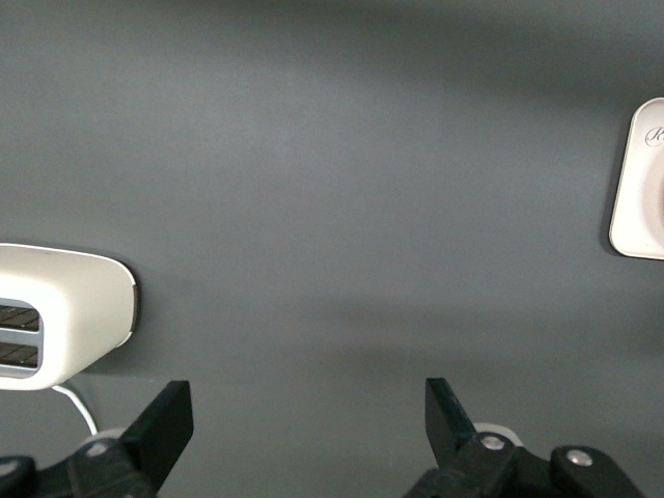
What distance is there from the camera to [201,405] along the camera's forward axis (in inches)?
23.70

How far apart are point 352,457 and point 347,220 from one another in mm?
363

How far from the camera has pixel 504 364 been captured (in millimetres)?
598

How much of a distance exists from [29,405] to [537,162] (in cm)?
82.3

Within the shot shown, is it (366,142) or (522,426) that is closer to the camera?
(366,142)

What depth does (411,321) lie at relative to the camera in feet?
1.926

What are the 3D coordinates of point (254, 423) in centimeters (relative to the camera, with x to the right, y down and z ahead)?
(-12.2, 25.8, 60.7)

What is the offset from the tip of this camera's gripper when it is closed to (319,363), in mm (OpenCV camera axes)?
(-14, 101, 430)

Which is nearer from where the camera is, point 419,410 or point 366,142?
point 366,142

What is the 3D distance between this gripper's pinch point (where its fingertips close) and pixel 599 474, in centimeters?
10.2

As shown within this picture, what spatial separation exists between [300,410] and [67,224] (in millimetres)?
429

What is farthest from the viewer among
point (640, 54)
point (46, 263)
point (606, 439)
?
point (606, 439)

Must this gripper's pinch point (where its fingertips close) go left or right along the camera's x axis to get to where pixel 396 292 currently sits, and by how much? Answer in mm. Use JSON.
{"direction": "right", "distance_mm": 99}

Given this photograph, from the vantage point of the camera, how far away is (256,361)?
1.946 feet

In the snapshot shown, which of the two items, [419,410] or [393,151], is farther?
[419,410]

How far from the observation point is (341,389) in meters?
0.600

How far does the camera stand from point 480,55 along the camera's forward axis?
1.763ft

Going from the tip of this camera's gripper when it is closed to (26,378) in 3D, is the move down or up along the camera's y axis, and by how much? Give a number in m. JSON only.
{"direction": "down", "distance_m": 0.071}

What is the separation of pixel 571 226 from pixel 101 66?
2.248 feet

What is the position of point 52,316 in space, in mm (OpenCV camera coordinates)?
(-298, 67, 420)

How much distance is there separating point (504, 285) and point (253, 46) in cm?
48.2

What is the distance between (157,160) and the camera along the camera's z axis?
0.551 metres

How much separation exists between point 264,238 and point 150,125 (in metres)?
0.216

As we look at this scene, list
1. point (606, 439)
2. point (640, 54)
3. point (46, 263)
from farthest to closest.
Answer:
point (606, 439) > point (640, 54) > point (46, 263)

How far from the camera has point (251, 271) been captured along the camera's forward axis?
0.574m

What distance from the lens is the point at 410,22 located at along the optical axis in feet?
1.740

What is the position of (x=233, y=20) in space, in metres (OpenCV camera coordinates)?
(-0.134, -0.308, 0.527)
